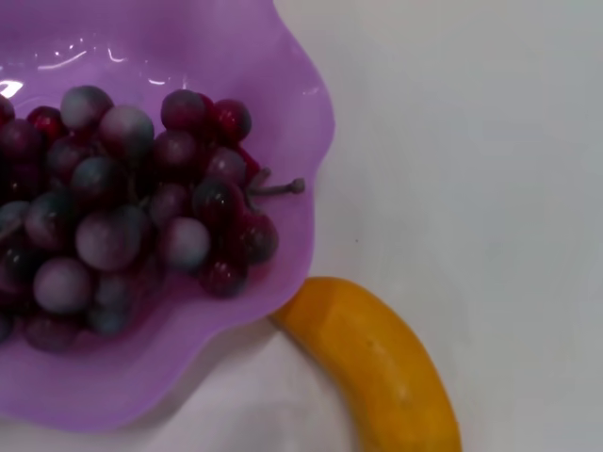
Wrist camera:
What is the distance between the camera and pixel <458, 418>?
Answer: 24.7 centimeters
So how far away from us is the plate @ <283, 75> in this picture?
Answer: 24.3 centimeters
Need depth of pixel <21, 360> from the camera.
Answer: 20.3 centimeters
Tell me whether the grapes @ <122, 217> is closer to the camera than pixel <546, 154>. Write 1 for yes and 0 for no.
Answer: 1
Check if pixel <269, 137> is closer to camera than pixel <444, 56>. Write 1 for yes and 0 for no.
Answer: 1
